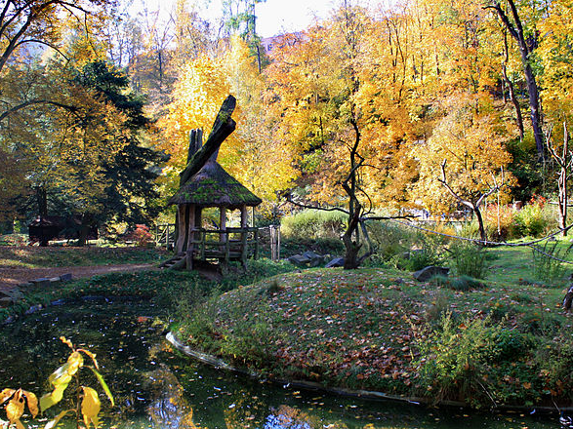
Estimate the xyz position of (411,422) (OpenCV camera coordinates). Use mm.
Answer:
(1339, 2231, 5641)

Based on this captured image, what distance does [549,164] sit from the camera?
2165 centimetres

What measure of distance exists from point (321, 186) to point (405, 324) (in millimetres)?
15974

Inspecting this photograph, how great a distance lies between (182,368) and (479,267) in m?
5.49

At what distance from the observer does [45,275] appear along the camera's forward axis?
45.6 ft

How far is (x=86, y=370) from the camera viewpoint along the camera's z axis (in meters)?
7.42

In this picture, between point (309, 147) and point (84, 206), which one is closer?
point (84, 206)

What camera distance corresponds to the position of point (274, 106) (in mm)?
25644

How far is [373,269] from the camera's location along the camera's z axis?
32.0 feet

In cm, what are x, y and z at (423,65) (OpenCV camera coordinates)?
(685, -747, 2585)

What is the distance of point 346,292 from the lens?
8.39 m

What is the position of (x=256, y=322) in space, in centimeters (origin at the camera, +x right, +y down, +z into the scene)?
(-47, 167, 812)

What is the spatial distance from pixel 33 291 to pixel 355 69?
17905mm

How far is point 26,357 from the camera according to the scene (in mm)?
7851

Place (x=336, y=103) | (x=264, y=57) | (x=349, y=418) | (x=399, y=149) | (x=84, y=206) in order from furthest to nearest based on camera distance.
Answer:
(x=264, y=57), (x=336, y=103), (x=399, y=149), (x=84, y=206), (x=349, y=418)

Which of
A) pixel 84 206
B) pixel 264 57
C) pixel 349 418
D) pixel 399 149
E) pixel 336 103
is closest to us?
pixel 349 418

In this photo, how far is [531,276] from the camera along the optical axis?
10046 millimetres

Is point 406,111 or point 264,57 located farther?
point 264,57

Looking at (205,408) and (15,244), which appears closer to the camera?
(205,408)

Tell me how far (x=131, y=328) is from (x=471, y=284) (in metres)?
6.18

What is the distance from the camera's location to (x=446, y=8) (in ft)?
77.2

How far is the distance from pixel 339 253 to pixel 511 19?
14397 mm

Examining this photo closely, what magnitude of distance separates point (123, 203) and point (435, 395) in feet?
55.4
